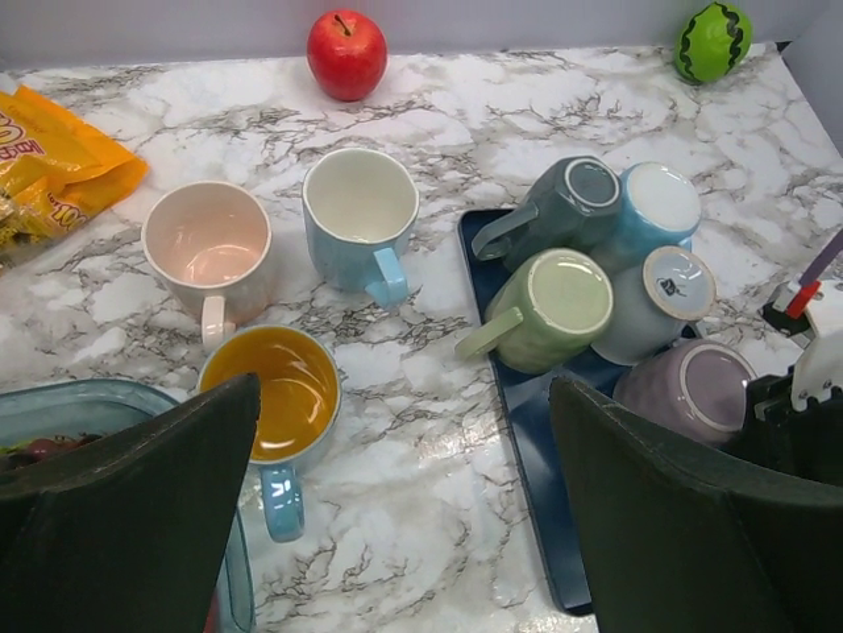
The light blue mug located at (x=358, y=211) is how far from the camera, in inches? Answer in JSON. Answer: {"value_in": 15.4}
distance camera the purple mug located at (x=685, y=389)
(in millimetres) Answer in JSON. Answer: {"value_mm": 398}
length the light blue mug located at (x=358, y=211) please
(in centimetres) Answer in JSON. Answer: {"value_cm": 11.6}
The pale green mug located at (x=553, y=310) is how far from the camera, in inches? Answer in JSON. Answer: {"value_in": 15.4}
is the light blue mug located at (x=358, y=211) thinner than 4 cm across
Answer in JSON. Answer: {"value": false}
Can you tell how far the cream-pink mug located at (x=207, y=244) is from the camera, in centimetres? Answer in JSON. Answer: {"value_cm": 43.7}
